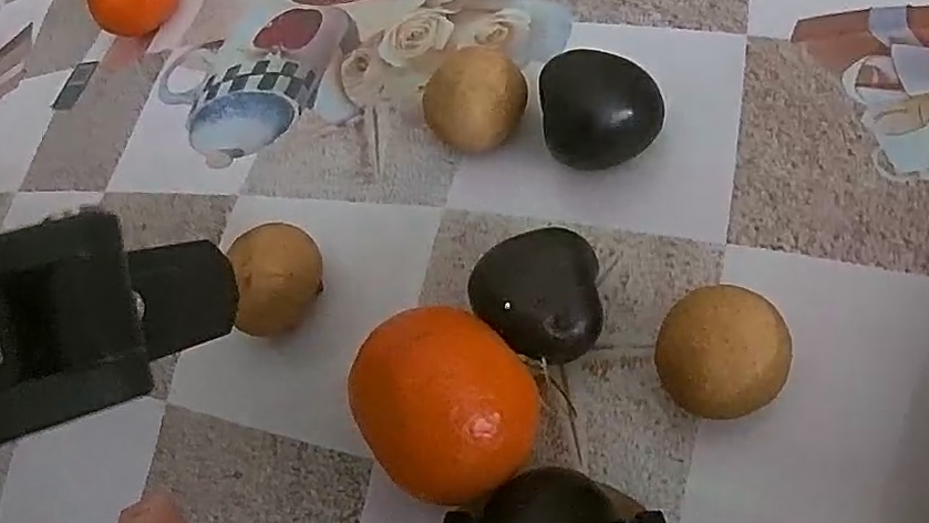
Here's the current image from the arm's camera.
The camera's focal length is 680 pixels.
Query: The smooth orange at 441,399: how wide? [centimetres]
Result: Around 3.1cm
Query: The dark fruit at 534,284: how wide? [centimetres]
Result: Around 2.5cm
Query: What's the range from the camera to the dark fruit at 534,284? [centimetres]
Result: Around 13.1cm
